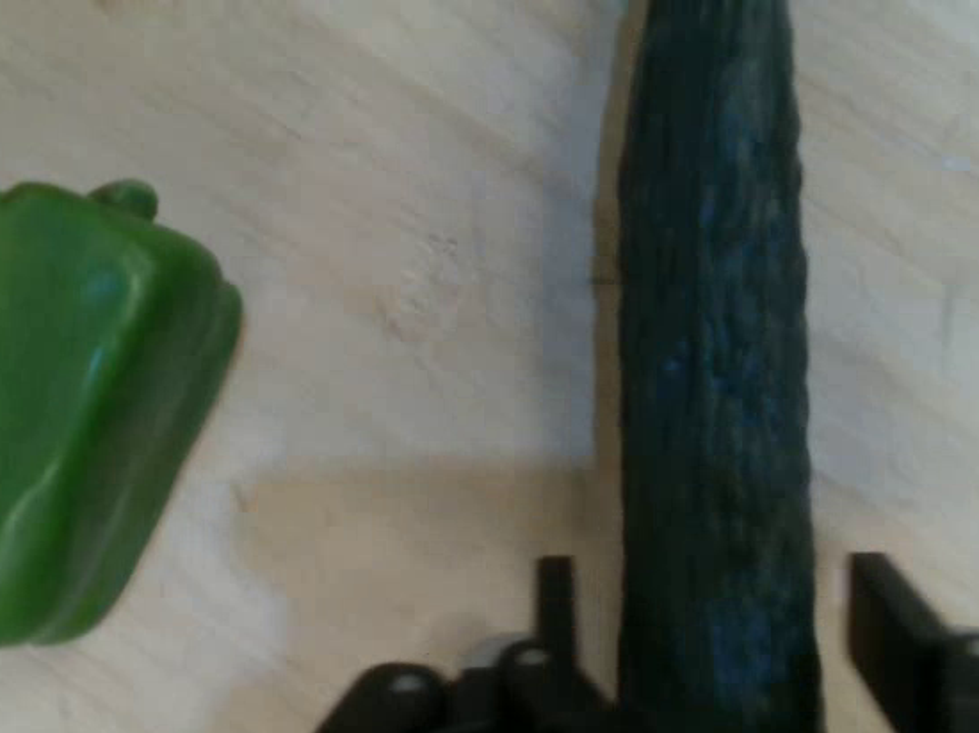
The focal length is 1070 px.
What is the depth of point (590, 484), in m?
0.219
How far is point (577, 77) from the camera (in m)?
0.227
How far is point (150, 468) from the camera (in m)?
0.204
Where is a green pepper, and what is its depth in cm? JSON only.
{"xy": [54, 410], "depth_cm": 17.4}
